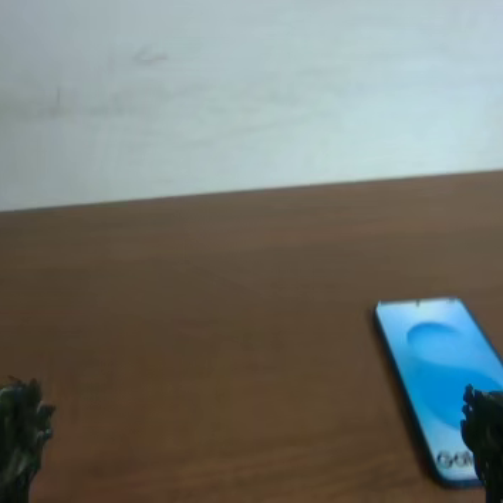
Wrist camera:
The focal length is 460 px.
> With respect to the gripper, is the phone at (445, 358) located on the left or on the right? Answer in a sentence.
To grasp the phone at (445, 358), the jaws have to slide right.
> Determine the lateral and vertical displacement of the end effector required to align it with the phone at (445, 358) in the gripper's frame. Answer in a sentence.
The sideways and vertical offset from the gripper's axis to the phone at (445, 358) is 13.1 cm right and 14.7 cm down.
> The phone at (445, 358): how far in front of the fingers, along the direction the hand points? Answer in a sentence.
Ignoring sideways offset, the phone at (445, 358) is ahead of the fingertips along the tool axis by 19.4 cm.
